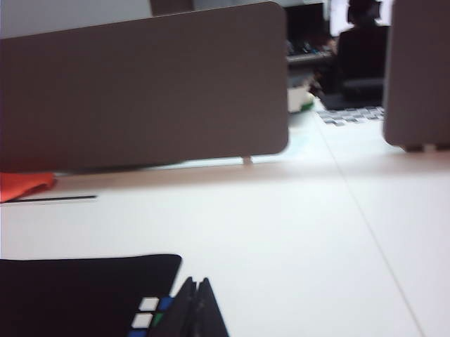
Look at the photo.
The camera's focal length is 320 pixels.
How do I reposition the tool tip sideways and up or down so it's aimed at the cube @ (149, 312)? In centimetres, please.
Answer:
6.8 cm to the left and 18.9 cm down.
